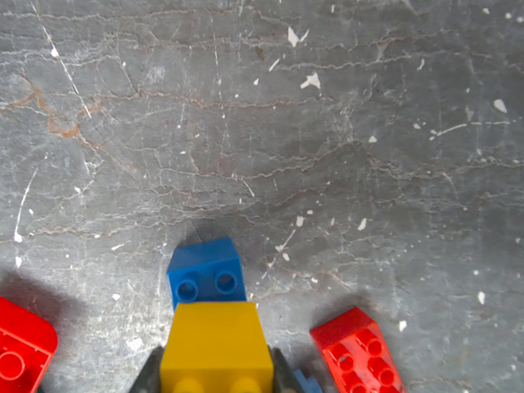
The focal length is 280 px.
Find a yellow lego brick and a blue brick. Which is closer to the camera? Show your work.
Yellow lego brick: pixel (217, 370), depth: about 7.1 cm
Blue brick: pixel (204, 270), depth: about 11.9 cm
Compare the depths: 7.1 < 11.9
Closer: yellow lego brick
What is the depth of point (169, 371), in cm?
7.2
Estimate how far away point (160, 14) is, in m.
0.15
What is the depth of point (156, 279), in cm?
15.4
